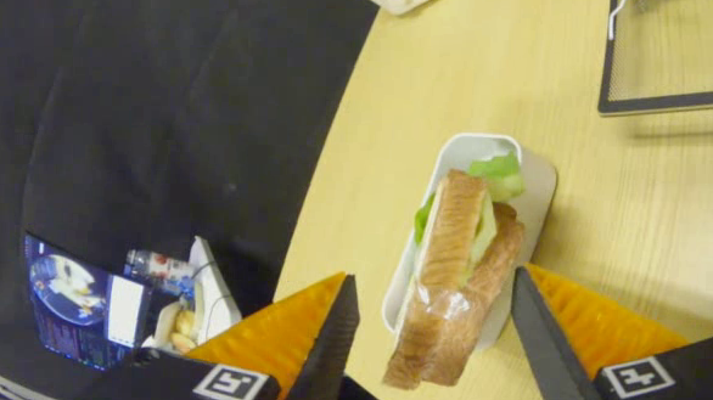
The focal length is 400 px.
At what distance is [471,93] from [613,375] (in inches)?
13.97

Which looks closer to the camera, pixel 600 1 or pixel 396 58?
pixel 600 1

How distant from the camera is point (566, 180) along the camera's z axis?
0.848 ft

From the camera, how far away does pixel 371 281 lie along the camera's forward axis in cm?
42.3

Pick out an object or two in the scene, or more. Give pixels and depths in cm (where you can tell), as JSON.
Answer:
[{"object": "white tray", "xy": [539, 189], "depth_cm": 25.3}, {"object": "sandwich", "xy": [458, 280]}]

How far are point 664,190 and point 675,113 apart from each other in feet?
0.199

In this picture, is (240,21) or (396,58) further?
(240,21)

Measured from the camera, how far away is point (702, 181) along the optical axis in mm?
169

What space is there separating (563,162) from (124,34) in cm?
87.3

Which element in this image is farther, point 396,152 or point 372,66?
point 372,66

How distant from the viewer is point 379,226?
443 millimetres

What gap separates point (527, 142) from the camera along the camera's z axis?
29.9 centimetres

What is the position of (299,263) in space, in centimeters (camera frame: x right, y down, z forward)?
(-8.7, 11.1, 59.6)

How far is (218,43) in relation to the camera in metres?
0.788

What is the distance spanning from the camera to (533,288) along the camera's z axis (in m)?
0.121

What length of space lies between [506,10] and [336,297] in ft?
1.219

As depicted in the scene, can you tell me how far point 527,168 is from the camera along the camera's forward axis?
242 millimetres

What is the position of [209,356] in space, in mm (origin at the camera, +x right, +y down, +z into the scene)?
(-42, 51, 97)
